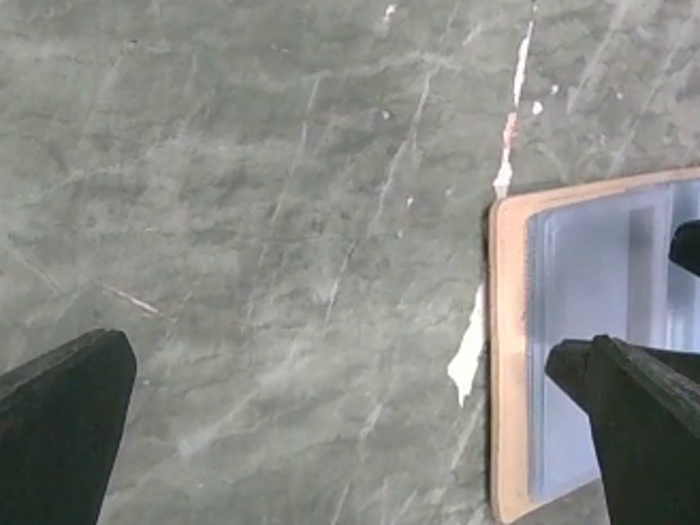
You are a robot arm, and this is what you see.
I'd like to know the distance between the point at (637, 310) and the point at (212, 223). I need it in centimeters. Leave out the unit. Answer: 15.2
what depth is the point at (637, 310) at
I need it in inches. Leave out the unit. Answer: 10.9
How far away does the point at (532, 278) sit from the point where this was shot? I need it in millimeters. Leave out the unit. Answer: 255
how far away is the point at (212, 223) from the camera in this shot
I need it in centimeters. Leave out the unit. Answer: 20.3
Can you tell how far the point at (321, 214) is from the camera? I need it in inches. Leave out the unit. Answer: 8.6
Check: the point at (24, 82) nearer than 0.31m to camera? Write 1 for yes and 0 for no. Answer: 1
